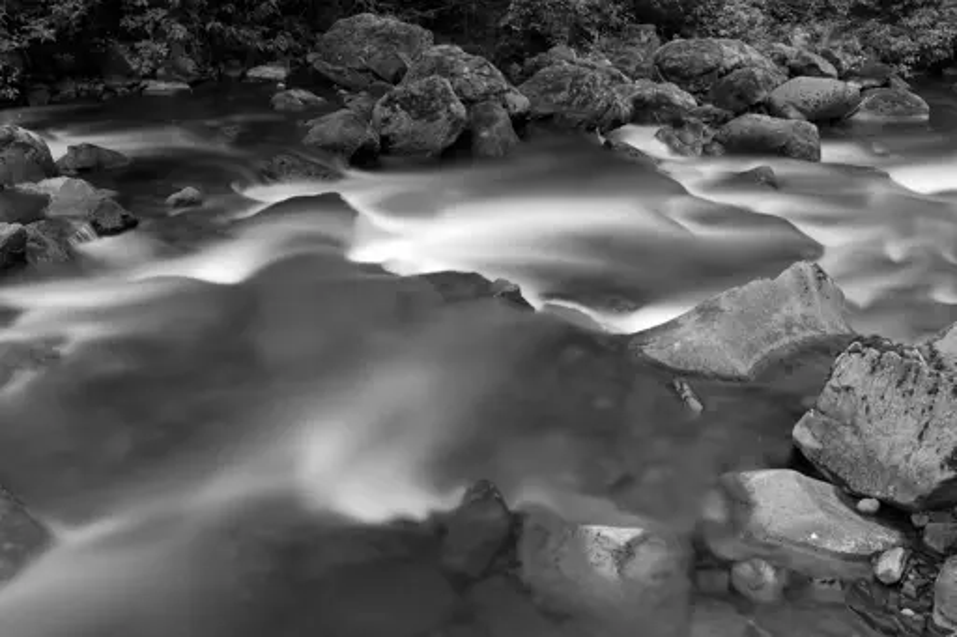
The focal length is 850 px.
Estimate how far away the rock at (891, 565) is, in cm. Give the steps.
Endpoints: (891, 547), (891, 584)
Real size ~ 17.3 cm
Size in the image = 584 - 547 = 37 px
Depth = focal length * real size / size in the image = 850 * 17.3 / 37 = 397.4 cm
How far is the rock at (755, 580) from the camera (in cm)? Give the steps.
Endpoints: (730, 580), (787, 580)
Real size ~ 27.2 cm
Size in the image = 787 - 730 = 57 px
Depth = focal length * real size / size in the image = 850 * 27.2 / 57 = 405.6 cm
